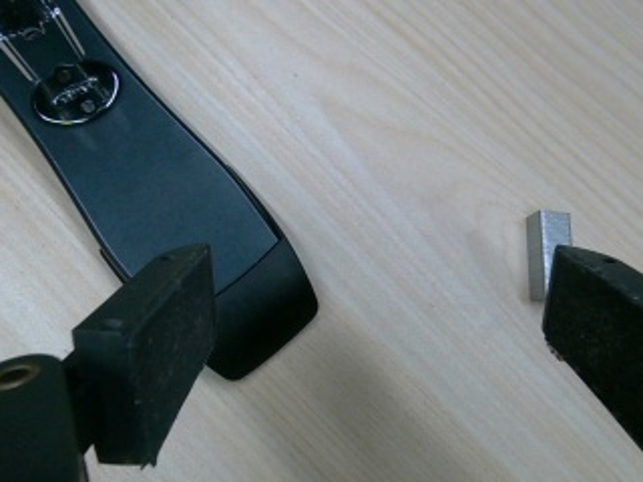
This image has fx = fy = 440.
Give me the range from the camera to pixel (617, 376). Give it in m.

around 0.073 m

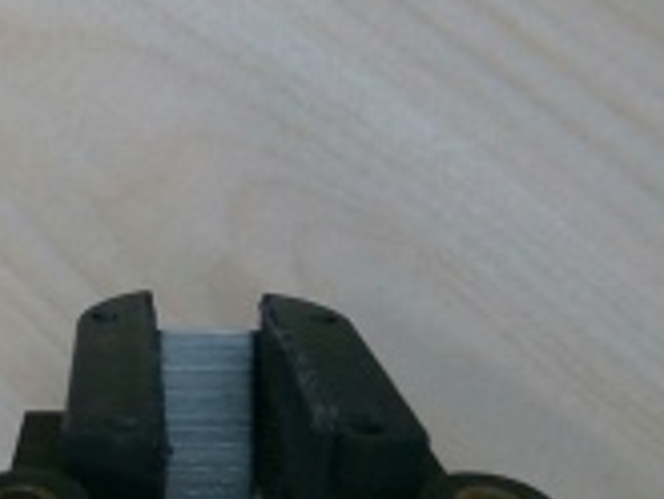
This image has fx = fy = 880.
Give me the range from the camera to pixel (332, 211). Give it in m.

around 0.148 m

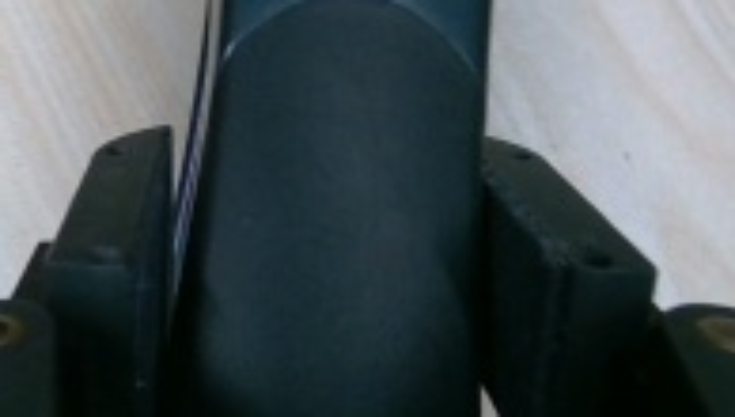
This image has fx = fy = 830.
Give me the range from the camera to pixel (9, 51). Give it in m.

around 0.165 m

